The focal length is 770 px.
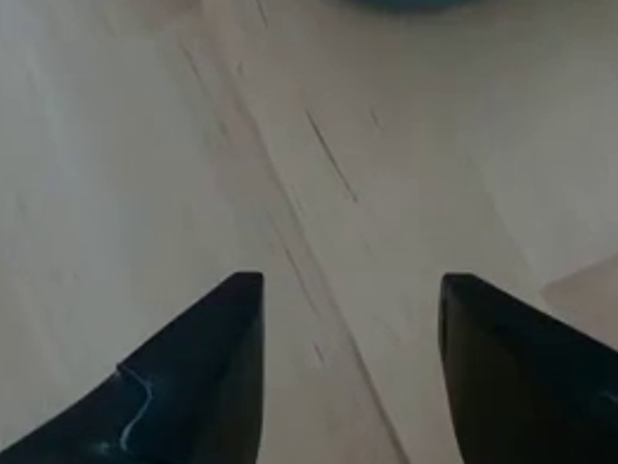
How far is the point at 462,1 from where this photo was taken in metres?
0.20

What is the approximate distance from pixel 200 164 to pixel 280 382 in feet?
0.19

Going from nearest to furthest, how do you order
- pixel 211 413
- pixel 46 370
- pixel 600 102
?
pixel 211 413 → pixel 46 370 → pixel 600 102

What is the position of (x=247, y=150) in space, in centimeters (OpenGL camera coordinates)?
(-1.6, 2.1, -19.6)

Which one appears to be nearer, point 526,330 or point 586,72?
point 526,330

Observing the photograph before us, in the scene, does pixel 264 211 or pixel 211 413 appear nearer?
pixel 211 413

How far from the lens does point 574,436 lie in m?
0.07

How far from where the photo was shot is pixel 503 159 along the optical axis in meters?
0.20

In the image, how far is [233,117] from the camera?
0.20m

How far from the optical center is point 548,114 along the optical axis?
0.659 ft

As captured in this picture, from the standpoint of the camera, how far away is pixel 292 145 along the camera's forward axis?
19.6 cm

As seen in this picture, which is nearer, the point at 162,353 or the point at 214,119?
the point at 162,353

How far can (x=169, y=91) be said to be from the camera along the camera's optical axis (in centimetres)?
19.9

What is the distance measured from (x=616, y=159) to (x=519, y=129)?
0.083 ft

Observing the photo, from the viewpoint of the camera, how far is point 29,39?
0.20 metres

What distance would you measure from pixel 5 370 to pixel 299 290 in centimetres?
7.1

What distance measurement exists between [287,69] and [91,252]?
69mm

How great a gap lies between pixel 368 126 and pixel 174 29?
0.06 metres

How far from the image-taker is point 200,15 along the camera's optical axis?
0.672ft

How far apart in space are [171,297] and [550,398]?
125 millimetres

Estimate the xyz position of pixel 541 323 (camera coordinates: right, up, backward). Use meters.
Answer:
(0.026, -0.010, -0.089)

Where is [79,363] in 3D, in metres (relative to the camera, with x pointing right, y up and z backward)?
(-0.054, -0.031, -0.182)

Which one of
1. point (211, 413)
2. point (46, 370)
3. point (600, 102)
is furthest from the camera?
point (600, 102)
